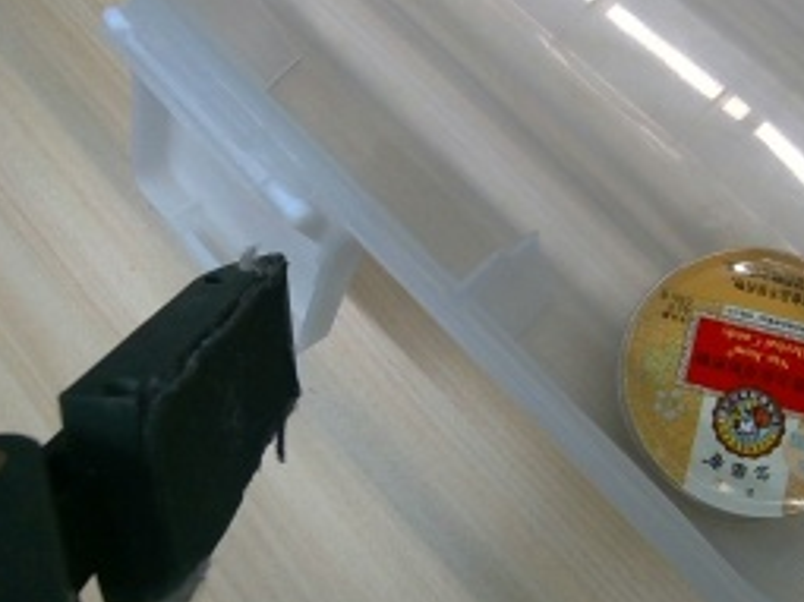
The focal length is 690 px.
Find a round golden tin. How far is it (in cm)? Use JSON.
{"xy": [739, 433], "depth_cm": 17.3}
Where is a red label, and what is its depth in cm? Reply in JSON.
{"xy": [745, 357], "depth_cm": 17.7}
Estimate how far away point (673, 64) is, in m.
0.23
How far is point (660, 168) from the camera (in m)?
0.22
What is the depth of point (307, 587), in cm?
20.4
